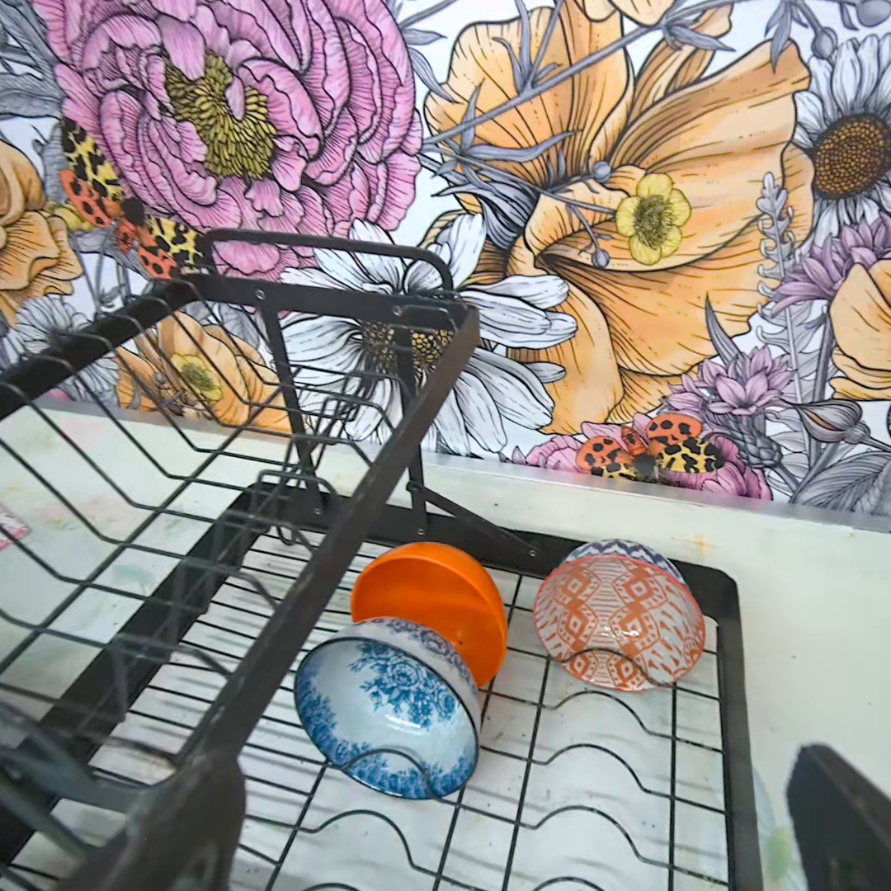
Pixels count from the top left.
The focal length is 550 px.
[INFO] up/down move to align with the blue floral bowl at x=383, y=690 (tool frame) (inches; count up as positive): -8.3
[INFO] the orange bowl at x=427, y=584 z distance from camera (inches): 14.8
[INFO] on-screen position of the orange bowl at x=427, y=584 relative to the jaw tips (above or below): above
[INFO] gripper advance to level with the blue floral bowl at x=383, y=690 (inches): 8.2
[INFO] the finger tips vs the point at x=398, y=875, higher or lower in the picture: higher
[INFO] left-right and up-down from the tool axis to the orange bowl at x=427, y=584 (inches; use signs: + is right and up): (-2.3, -5.9)
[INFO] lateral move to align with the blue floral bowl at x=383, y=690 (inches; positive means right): -3.5
